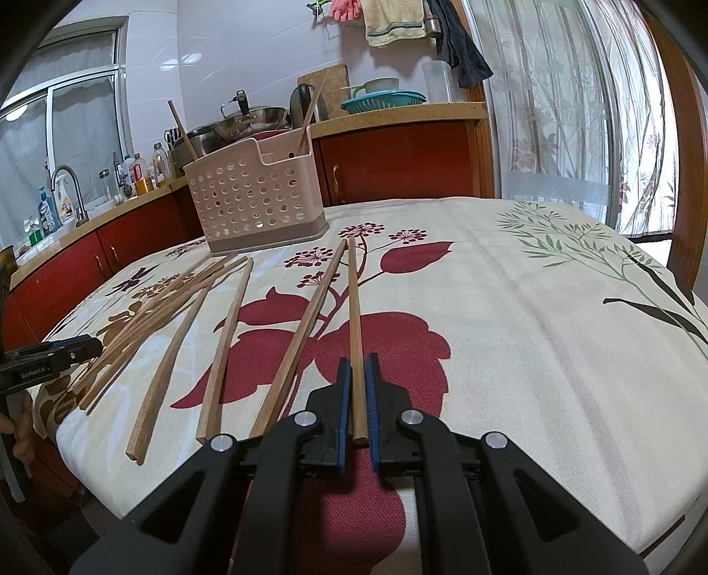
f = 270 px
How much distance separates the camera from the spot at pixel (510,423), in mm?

Looks like 88 mm.

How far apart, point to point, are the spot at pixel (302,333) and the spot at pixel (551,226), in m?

I'd say 0.314 m.

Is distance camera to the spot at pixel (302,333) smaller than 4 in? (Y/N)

N

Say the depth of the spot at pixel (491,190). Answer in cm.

Approximately 93.6 cm.

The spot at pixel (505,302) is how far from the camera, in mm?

I'd say 156 mm.

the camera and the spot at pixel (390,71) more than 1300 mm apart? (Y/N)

N

